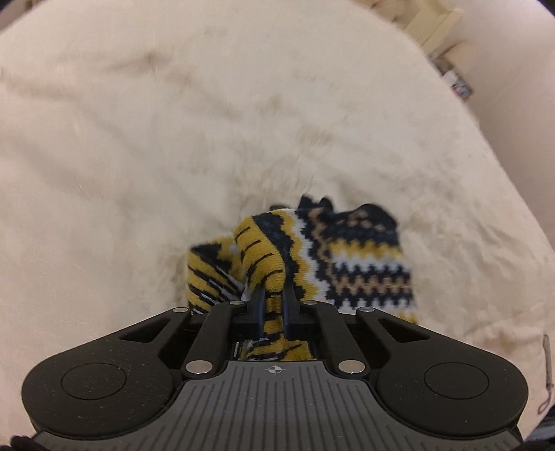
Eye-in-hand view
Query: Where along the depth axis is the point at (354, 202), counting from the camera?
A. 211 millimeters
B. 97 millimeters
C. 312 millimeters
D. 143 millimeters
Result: C
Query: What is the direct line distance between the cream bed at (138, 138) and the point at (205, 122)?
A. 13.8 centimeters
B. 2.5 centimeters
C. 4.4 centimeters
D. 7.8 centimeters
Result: D
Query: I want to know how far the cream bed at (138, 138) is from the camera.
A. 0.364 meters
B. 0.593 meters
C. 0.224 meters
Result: C
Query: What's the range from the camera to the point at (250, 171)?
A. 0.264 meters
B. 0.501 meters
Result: A
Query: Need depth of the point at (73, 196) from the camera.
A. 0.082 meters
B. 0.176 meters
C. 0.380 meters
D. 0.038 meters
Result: B
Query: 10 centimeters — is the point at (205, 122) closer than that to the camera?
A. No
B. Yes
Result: A
